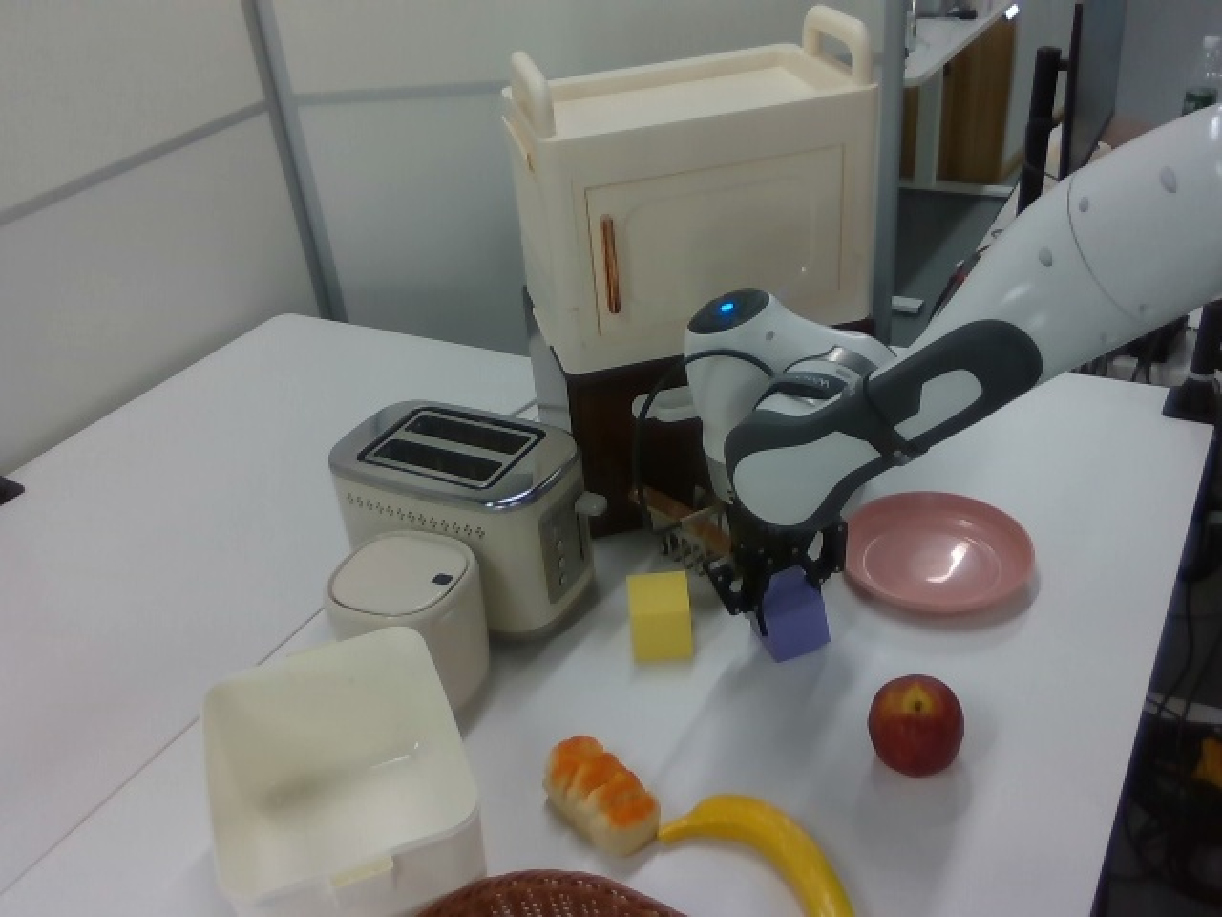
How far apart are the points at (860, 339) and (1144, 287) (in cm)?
25.6
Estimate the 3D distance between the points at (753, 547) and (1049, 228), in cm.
42.2
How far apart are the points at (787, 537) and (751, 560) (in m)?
0.052
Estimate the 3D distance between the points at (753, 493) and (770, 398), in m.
0.076
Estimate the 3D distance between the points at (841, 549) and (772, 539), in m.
0.099
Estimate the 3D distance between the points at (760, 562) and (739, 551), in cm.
2.5
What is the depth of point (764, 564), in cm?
106.1
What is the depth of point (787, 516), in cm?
85.0
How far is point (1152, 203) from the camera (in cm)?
65.4
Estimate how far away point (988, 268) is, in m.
0.736
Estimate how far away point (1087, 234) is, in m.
0.684
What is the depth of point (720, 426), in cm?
95.6
